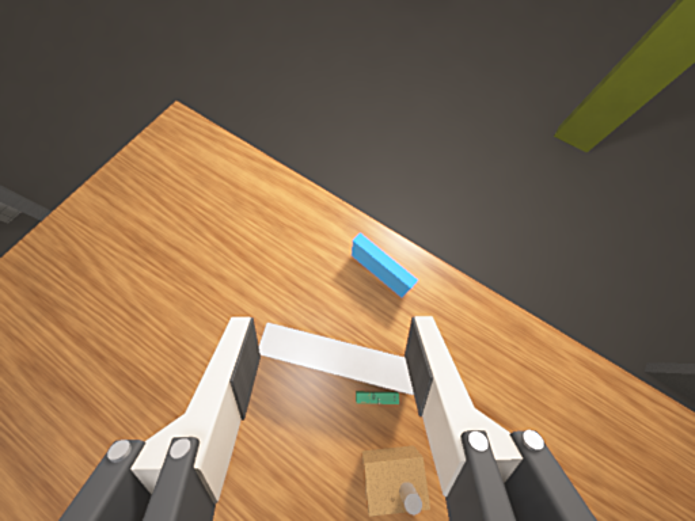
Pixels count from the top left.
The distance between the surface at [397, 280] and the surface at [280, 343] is 7.9 inches.
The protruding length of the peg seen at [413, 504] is 1.4 inches.
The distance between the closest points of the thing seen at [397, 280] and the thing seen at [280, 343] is 4.0 inches.
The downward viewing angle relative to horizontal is 72 deg.
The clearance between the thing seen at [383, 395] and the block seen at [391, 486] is 2.5 inches.
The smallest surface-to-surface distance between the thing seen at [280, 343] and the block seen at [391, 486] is 3.0 inches.
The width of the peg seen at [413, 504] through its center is 0.8 inches.
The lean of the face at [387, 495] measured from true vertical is 88 deg.
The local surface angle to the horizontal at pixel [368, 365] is 0 deg.
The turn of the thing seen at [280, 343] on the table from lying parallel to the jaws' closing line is 14 deg.
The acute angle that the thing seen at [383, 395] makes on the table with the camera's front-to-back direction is 88 deg.
